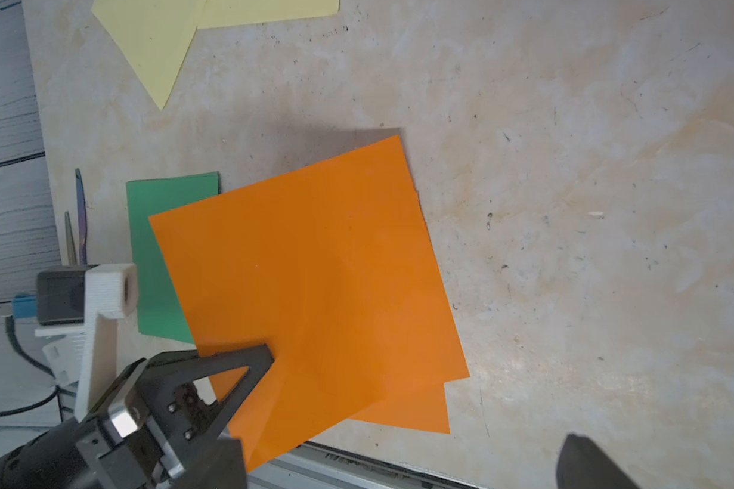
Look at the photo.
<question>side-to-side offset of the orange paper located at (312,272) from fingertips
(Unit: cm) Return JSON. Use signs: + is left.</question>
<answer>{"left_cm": 7.0}</answer>
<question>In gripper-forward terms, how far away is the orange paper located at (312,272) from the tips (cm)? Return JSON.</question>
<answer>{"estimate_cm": 18.2}</answer>
